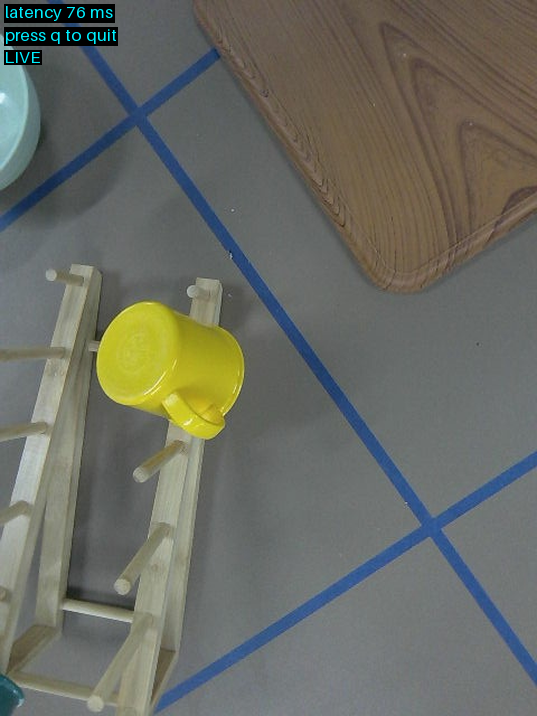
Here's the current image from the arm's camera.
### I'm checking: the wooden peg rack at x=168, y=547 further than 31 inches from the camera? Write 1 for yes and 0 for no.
0

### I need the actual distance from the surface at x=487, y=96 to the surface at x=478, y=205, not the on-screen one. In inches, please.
Just about 3.2 inches.

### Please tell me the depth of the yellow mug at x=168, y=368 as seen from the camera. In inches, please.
Approximately 11.8 inches.

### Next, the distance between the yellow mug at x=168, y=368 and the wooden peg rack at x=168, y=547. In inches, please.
Roughly 5.2 inches in a straight line.

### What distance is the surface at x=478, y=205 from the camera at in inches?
About 15.2 inches from the camera.

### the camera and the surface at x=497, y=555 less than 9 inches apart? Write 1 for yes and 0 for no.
0

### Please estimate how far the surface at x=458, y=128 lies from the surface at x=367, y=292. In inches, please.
Roughly 5.4 inches in a straight line.

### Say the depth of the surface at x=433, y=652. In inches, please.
15.9 inches or so.

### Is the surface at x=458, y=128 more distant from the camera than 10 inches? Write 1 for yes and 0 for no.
1

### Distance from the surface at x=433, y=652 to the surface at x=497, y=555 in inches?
Best guess: 3.6 inches.

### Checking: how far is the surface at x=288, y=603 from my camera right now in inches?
Depth: 16.3 inches.

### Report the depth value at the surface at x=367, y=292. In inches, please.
It's 15.9 inches away.

